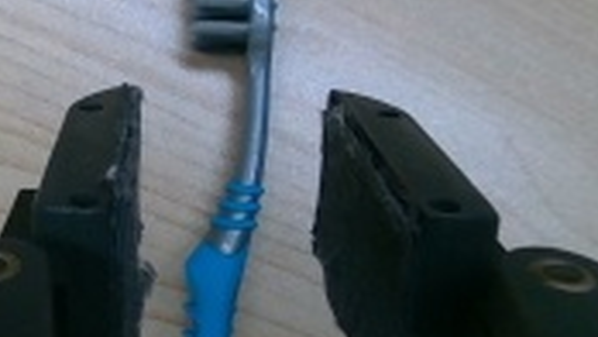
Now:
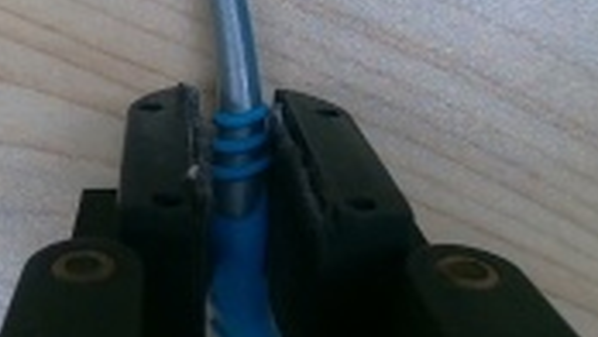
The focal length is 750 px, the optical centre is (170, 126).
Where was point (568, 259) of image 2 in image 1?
hidden
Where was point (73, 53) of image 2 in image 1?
hidden
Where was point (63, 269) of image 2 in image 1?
on the gripper
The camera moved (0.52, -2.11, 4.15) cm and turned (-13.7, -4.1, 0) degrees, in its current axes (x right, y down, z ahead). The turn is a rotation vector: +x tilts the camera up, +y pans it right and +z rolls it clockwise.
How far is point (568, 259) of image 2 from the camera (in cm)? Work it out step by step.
Match in image 1: hidden, so can't triangulate
Estimated depth ~ 11.3 cm
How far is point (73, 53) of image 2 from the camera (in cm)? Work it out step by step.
Match in image 1: hidden, so can't triangulate
Estimated depth ~ 11.0 cm
